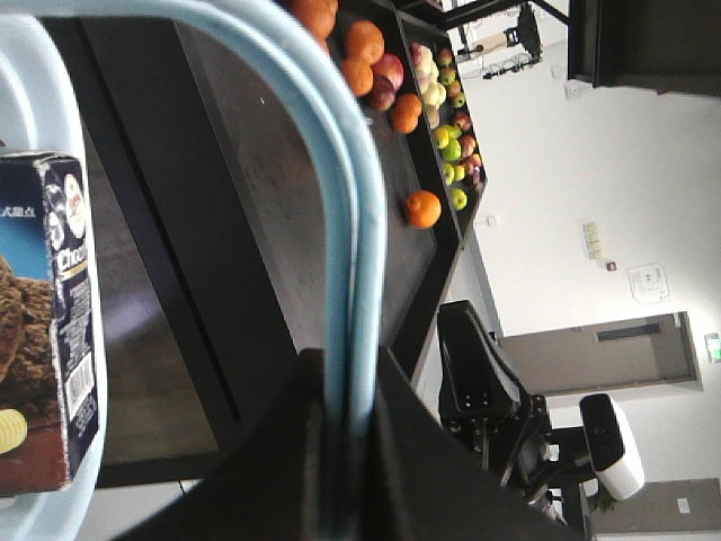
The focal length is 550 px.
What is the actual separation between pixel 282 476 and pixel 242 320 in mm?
560

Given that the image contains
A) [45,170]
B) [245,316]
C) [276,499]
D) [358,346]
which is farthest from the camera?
[245,316]

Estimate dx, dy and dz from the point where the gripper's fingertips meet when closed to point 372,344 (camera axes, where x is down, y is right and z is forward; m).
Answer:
(-0.013, 0.004, -0.023)

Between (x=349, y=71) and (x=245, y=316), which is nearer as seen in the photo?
(x=245, y=316)

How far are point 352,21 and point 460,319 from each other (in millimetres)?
1179

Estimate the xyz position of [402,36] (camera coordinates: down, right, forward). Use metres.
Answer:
(-0.629, 0.167, 1.674)

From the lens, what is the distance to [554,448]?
0.419 metres

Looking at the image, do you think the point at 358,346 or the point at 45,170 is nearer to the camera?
the point at 358,346

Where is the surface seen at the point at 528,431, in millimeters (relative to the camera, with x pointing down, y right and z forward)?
(124, 122, 374)

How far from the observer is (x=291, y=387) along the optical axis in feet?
0.316

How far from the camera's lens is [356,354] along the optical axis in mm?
96

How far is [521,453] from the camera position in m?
0.390

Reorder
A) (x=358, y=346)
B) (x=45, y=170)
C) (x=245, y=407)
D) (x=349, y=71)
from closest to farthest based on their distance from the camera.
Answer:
(x=358, y=346), (x=45, y=170), (x=245, y=407), (x=349, y=71)

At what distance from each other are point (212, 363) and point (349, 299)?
2.025 ft

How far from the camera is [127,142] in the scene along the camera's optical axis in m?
0.642

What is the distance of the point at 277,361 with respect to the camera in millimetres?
693

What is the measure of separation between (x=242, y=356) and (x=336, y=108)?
651mm

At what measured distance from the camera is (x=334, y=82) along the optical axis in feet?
0.285

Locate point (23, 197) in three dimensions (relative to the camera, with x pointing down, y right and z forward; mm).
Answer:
(-16, -109, 188)

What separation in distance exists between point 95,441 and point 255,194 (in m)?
0.471

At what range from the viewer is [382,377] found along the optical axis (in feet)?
0.331

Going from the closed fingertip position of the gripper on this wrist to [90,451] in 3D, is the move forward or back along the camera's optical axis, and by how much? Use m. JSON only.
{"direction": "forward", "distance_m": 0.105}

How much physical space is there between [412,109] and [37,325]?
162.6 centimetres

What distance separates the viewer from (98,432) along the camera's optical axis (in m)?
0.235

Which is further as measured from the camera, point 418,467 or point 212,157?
point 212,157

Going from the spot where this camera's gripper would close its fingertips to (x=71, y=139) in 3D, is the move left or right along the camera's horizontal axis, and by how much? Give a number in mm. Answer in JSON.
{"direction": "left", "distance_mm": 106}

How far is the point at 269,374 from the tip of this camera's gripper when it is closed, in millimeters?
602
